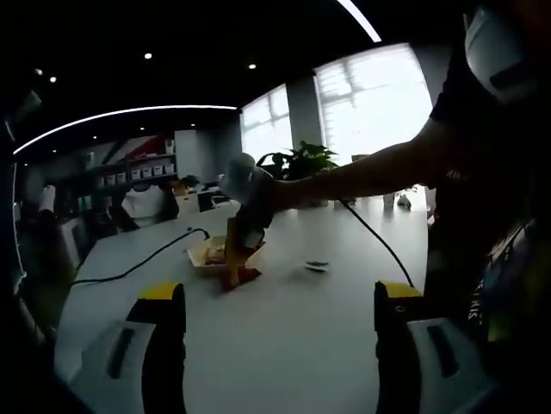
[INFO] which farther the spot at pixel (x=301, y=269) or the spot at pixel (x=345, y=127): spot at pixel (x=345, y=127)
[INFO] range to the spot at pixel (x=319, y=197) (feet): 1
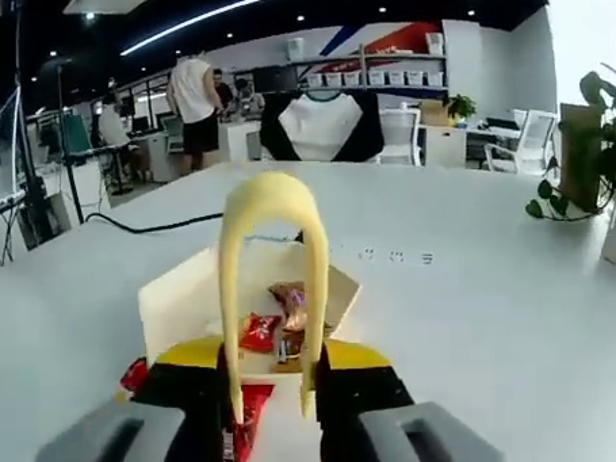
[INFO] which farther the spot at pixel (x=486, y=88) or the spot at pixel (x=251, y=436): spot at pixel (x=486, y=88)
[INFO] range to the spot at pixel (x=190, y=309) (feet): 1
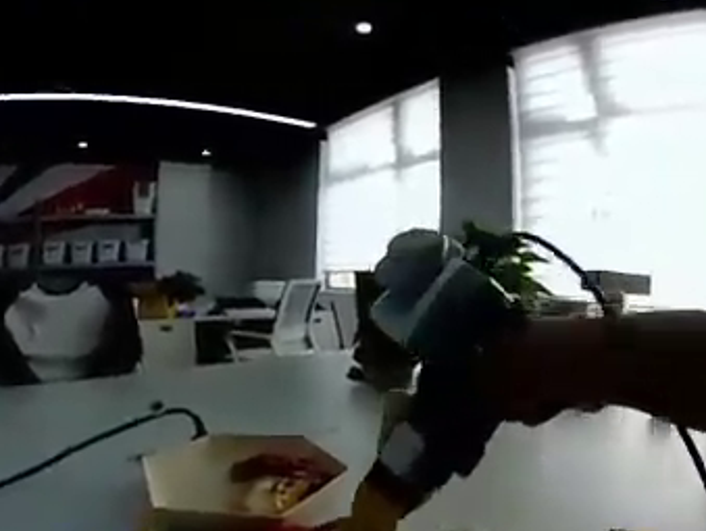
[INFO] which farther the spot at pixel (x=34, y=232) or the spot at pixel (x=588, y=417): spot at pixel (x=34, y=232)
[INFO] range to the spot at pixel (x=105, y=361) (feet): 3
